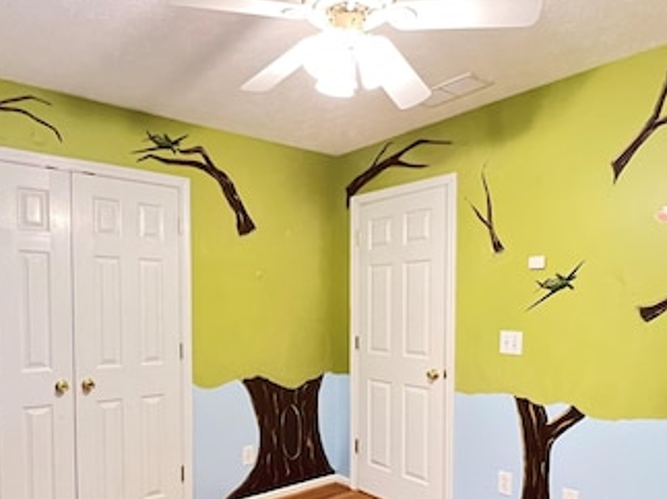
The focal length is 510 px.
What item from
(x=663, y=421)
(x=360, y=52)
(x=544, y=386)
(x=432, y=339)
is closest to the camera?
(x=360, y=52)

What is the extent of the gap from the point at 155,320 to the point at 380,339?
57.3 inches

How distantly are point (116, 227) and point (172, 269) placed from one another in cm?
38

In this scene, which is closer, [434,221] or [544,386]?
[544,386]

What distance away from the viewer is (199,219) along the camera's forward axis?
3094 millimetres

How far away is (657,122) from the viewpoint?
2.41 m

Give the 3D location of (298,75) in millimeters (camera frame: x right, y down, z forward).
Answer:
(-182, -785, 2573)

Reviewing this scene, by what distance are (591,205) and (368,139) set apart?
4.82 ft

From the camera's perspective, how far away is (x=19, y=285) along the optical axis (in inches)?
93.8

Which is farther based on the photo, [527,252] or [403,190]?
[403,190]

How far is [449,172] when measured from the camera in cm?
316

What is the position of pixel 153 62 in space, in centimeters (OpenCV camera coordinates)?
(-81, -80, 238)

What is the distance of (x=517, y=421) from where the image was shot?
2671mm

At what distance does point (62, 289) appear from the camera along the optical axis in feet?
8.22

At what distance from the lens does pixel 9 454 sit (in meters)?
2.24

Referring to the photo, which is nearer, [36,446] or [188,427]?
[36,446]

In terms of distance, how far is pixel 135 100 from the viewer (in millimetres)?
2780

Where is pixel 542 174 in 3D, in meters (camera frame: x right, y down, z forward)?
(1.04, -0.34, 2.76)

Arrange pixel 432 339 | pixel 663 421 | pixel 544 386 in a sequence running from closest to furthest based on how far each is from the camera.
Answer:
pixel 663 421
pixel 544 386
pixel 432 339

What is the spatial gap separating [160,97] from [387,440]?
2.45 meters

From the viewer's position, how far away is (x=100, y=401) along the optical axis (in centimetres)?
257

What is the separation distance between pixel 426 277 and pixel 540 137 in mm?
948

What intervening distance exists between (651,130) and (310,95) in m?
1.56
